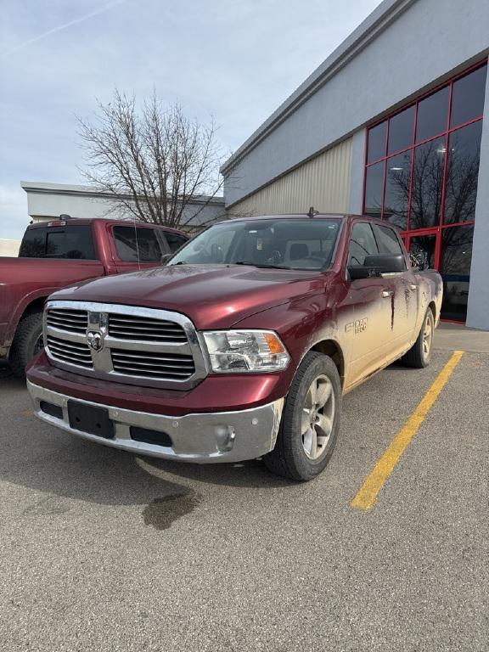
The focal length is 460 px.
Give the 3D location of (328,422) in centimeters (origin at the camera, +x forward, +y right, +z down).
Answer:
(314, 58, 66)

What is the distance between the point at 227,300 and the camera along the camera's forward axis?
256 centimetres

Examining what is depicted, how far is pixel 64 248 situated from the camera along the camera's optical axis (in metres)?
6.13

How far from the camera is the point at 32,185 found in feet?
108

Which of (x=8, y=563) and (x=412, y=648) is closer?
(x=412, y=648)

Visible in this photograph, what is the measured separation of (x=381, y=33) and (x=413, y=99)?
8.01 feet

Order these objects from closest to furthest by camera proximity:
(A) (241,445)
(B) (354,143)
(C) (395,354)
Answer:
(A) (241,445), (C) (395,354), (B) (354,143)

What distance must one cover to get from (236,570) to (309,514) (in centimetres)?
63

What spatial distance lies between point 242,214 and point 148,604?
89.6ft

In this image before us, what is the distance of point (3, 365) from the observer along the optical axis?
6582mm

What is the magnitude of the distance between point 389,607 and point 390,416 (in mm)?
2526

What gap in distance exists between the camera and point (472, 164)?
10219mm

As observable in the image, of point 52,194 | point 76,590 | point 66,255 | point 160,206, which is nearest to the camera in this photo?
point 76,590

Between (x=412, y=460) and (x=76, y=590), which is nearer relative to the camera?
(x=76, y=590)

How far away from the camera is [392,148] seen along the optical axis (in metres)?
13.0

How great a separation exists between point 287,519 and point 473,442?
6.45 feet

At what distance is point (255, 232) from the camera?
4.11 m

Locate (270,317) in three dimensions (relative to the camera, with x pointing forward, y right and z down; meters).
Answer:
(2.58, 0.15, -0.05)

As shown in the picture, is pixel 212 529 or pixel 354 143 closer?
pixel 212 529

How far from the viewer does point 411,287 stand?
16.3 ft

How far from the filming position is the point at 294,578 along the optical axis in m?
2.14

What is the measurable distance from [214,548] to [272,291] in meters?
1.45

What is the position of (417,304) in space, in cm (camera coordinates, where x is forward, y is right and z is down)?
(523, 198, -25)
